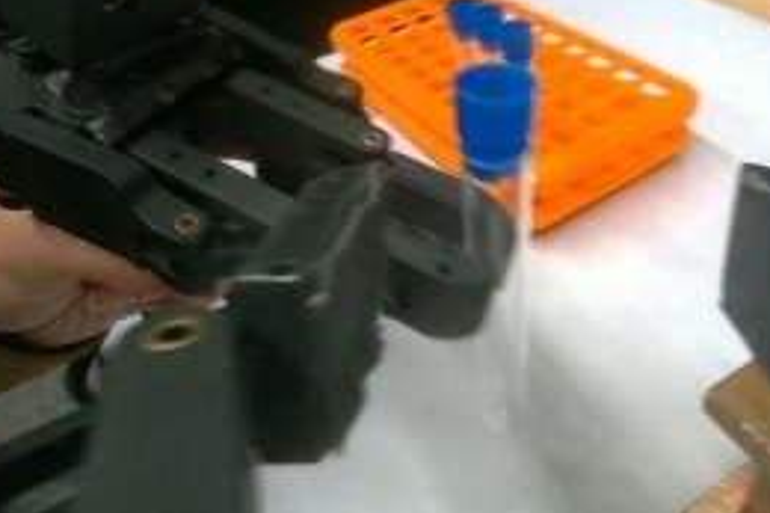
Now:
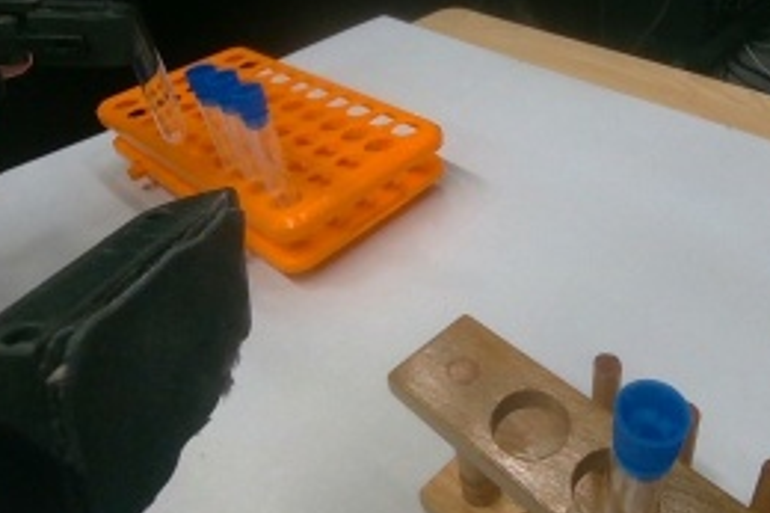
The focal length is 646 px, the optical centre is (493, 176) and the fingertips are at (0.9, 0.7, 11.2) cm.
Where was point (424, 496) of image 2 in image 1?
out of view
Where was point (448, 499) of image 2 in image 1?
out of view
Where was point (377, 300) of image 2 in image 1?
[614, 275]
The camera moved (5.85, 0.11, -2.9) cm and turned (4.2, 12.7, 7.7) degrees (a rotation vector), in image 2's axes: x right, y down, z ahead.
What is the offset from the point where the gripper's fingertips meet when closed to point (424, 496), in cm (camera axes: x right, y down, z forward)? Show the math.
Match in image 1: out of view, so can't triangulate
Estimated depth: about 24.1 cm
Right of the camera = (x - centre x) * depth / focal length = (424 - 493) * 24.1 / 646 = -2.6 cm
Down from the camera = (y - centre y) * depth / focal length = (496 - 176) * 24.1 / 646 = 11.9 cm
Offset = (right, down, depth) - fingertips = (-2.6, 11.9, 24.1) - (0.9, 0.7, 11.2) = (-3.5, 11.2, 12.9) cm
Between the fingers? no
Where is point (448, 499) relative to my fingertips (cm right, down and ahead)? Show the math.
Match in image 1: out of view, so can't triangulate
Estimated depth: about 23.9 cm
Right of the camera = (x - centre x) * depth / focal length = (448 - 493) * 23.9 / 646 = -1.7 cm
Down from the camera = (y - centre y) * depth / focal length = (499 - 176) * 23.9 / 646 = 11.9 cm
Offset = (right, down, depth) - fingertips = (-1.7, 11.9, 23.9) - (0.9, 0.7, 11.2) = (-2.6, 11.2, 12.7) cm
Between the fingers? no
